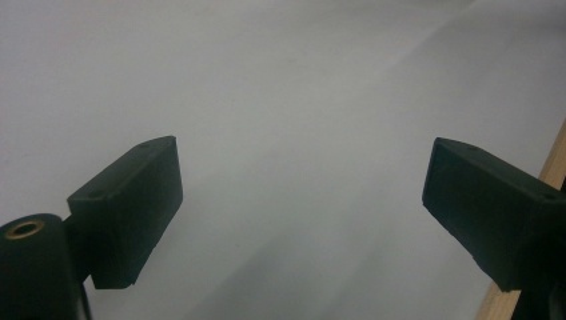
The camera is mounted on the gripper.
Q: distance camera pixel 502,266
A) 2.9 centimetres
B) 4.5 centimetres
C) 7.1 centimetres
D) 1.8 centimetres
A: C) 7.1 centimetres
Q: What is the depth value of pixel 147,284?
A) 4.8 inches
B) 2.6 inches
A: A) 4.8 inches
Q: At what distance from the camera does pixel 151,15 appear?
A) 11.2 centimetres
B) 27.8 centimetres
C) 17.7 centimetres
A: B) 27.8 centimetres
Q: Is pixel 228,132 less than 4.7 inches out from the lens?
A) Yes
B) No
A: B) No
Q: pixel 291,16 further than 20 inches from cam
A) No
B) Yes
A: A) No
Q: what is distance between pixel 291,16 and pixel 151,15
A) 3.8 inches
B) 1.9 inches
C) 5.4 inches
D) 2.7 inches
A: C) 5.4 inches
